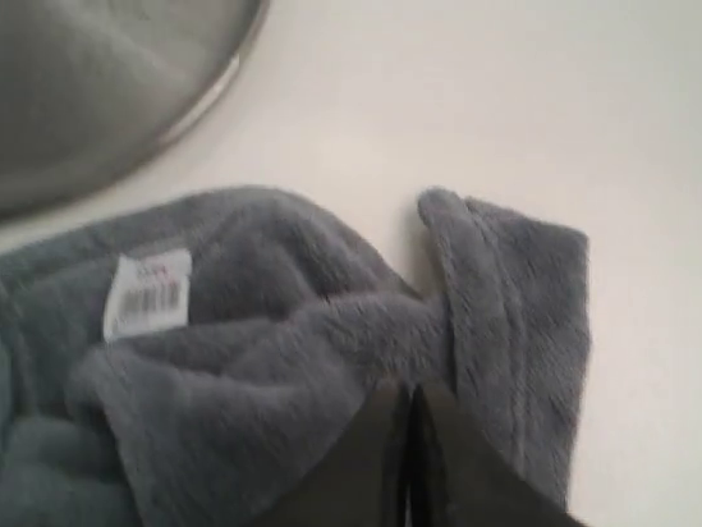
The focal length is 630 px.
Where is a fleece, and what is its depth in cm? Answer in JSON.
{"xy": [276, 347], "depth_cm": 21.7}
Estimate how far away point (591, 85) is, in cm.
29.1
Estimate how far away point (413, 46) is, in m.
0.296
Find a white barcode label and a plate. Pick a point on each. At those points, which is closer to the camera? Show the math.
White barcode label: pixel (151, 294), depth ≈ 24.1 cm
Plate: pixel (83, 90), depth ≈ 28.9 cm
Comparison: 24.1 < 28.9
Answer: white barcode label
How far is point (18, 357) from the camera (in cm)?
24.5
